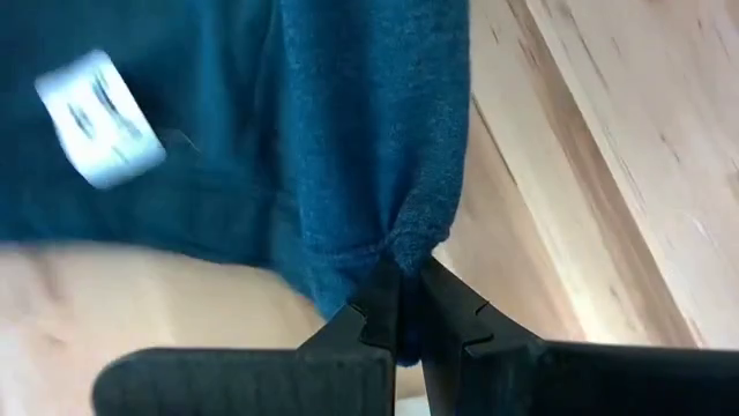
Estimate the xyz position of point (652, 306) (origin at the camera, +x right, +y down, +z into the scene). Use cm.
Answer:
(13.2, 4.5, 17.4)

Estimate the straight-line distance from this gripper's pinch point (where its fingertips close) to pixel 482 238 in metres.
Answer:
0.082

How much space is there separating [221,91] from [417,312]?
0.483 ft

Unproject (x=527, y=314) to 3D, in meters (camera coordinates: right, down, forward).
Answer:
(0.073, 0.049, 0.175)

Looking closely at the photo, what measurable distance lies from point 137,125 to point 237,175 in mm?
50

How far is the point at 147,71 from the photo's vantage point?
0.180 meters

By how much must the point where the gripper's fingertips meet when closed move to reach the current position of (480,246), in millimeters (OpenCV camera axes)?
(42, -2, 69)

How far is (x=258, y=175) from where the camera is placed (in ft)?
0.592

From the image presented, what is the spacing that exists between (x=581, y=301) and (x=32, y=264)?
267 millimetres

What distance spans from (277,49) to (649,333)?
0.221 m

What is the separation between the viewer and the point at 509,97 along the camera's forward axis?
186mm

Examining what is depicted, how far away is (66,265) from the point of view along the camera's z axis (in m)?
0.182

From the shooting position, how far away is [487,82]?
0.187 metres

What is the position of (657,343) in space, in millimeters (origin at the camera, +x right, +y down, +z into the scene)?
(133, 62, 173)

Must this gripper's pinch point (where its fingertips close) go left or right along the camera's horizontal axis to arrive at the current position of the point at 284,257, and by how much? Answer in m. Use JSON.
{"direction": "left", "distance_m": 0.051}

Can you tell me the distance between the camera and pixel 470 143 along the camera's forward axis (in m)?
0.184

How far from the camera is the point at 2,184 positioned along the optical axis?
176 mm

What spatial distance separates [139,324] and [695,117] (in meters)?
0.290

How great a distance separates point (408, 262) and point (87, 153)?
16.4 centimetres

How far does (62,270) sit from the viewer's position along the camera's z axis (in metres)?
0.182

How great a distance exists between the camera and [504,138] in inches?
7.24

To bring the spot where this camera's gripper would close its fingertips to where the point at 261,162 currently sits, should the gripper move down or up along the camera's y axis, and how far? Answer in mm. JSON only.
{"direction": "up", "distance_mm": 43}
